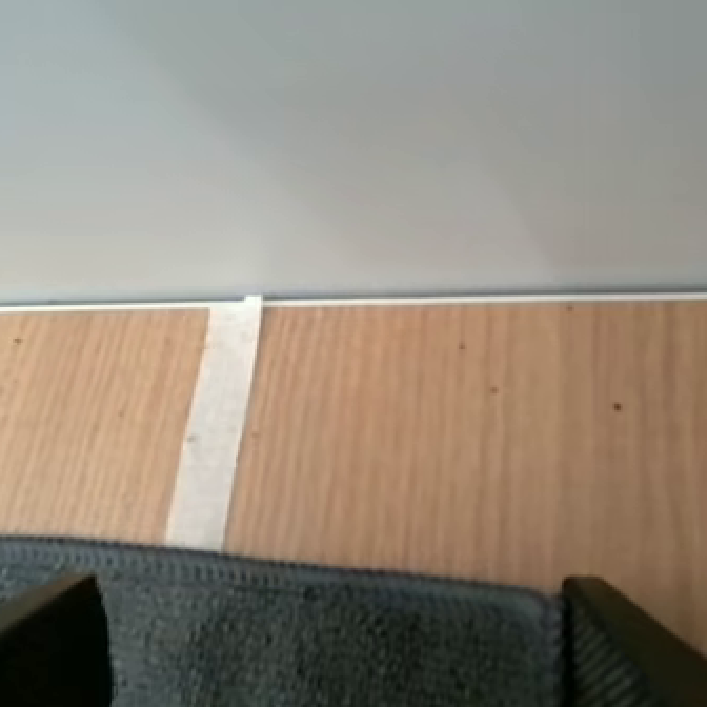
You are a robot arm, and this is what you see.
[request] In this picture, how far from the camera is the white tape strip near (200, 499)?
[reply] 14.7 centimetres
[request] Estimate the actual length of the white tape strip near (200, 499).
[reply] 4.6 centimetres
